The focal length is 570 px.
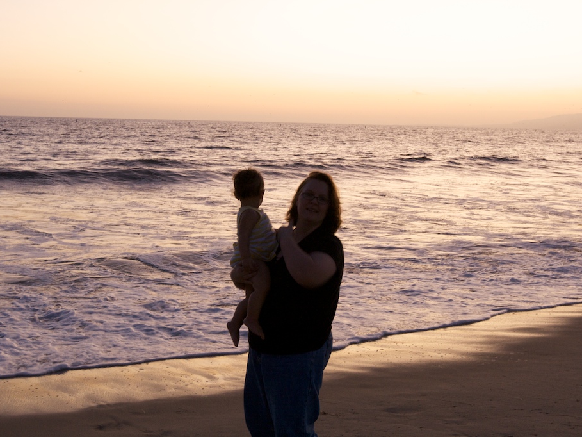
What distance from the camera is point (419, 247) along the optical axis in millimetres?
10439

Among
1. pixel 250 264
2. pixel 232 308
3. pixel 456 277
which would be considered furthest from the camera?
pixel 456 277

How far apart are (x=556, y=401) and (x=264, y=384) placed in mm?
2590

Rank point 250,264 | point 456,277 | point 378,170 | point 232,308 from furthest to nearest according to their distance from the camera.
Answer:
point 378,170
point 456,277
point 232,308
point 250,264

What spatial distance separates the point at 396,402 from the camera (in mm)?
4123

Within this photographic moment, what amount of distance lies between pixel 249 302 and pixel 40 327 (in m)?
4.18

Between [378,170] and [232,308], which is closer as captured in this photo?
[232,308]

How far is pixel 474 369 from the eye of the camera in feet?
15.8

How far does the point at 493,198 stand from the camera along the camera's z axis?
18997 mm

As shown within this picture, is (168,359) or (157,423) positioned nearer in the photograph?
(157,423)

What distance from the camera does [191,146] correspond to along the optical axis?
46.0 m

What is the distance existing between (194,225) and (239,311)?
390 inches

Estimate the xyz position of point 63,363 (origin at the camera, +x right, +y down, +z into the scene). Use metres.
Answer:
(-1.95, 1.24, 4.90)

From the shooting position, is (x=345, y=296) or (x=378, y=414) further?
(x=345, y=296)

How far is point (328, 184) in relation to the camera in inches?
101

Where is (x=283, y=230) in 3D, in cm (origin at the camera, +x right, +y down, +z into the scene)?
(-3, 5, 237)

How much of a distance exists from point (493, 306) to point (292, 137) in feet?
225

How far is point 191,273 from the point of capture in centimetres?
839

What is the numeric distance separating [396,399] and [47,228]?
375 inches

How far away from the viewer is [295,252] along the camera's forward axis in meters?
2.30

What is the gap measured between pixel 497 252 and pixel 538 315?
357 cm

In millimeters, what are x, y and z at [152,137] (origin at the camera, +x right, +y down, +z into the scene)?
(-14380, -8385, 59072)

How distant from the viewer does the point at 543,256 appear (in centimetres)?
978
